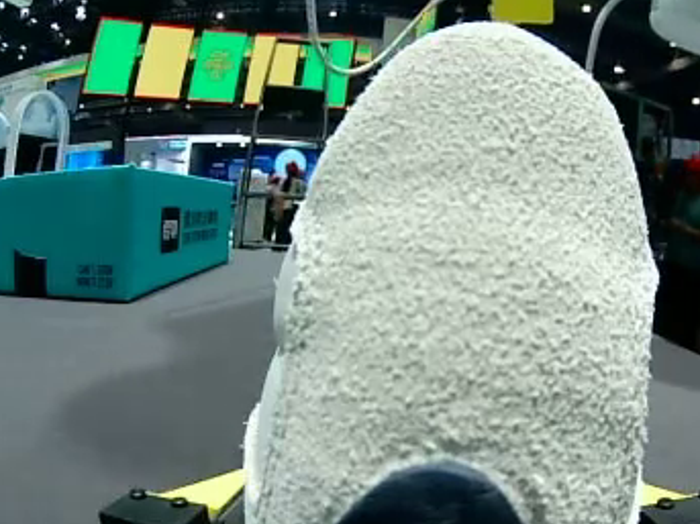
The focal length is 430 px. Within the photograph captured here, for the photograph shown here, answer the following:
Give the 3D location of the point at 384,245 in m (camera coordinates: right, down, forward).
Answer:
(0.005, -0.002, 0.062)

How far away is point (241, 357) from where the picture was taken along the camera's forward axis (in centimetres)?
28.7

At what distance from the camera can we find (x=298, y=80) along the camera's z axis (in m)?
2.653

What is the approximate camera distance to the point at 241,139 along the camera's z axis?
5387 mm

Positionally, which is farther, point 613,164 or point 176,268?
point 176,268

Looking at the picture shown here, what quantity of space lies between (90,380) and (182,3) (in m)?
6.139

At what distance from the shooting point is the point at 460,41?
68 mm

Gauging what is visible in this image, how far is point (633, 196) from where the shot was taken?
60 millimetres

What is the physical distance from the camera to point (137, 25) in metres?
4.689

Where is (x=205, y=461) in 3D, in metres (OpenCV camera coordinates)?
(-0.063, 0.078, 0.158)

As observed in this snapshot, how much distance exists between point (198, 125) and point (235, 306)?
5553mm

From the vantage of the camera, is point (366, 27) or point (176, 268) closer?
point (176, 268)

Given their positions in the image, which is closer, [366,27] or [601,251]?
[601,251]

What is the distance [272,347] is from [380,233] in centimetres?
26.8

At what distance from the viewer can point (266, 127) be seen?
4.662 meters

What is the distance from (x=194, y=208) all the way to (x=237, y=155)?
5140 mm

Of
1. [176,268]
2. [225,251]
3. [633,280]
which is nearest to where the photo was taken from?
[633,280]

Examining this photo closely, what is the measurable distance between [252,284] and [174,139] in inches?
215.62

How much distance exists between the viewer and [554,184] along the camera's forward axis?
0.060 m

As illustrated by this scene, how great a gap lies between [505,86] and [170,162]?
19.635ft

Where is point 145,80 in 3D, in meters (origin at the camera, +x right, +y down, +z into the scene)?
(-2.782, -2.424, 4.914)

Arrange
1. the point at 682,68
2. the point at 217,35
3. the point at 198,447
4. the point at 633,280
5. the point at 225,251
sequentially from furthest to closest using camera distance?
the point at 217,35 → the point at 682,68 → the point at 225,251 → the point at 198,447 → the point at 633,280

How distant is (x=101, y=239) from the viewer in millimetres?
404
